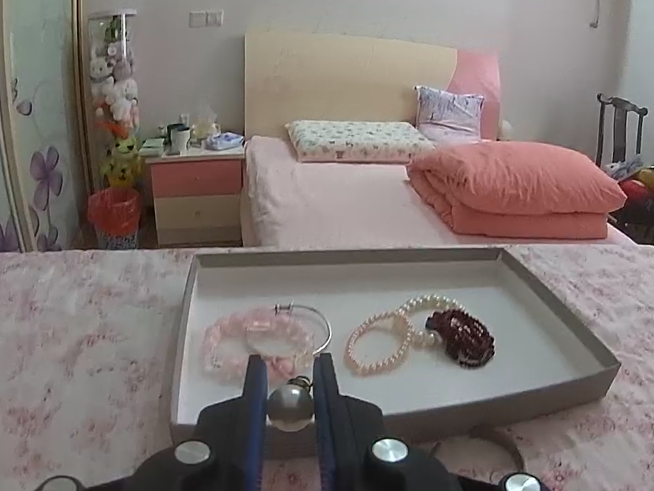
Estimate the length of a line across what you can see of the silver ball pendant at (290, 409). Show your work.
Real span ≈ 1.5 cm
Opposite edges: (285, 382), (294, 432)
Apparent span = √((294 − 285)² + (432 − 382)²) = 51 px
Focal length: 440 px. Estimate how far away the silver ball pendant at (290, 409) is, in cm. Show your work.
Depth = focal length × real span / apparent span = 440 × 1.5 / 51 = 12.9 cm
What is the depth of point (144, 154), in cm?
192.2
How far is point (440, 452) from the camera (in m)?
0.245
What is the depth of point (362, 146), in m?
1.868
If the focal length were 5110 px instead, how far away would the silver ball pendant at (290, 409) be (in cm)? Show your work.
Depth = focal length × real span / apparent span = 5110 × 1.5 / 51 = 150.3 cm
